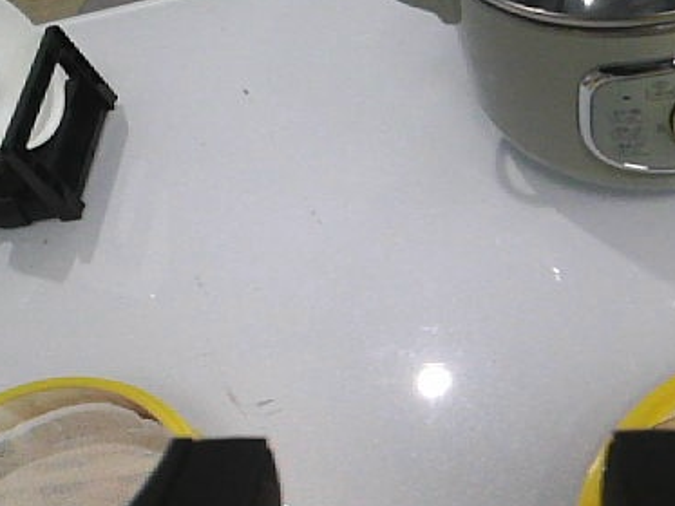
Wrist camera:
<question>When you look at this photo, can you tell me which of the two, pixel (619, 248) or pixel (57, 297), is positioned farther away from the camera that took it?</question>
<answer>Pixel (57, 297).</answer>
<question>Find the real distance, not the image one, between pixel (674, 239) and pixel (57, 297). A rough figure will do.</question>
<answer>16 inches.</answer>
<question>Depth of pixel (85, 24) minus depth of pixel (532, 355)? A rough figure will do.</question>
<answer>13 inches.</answer>
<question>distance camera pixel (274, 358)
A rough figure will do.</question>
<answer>21 inches.</answer>
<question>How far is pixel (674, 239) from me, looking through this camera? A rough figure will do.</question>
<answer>19 inches.</answer>
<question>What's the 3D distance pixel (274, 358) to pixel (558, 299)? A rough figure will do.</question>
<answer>7 inches.</answer>
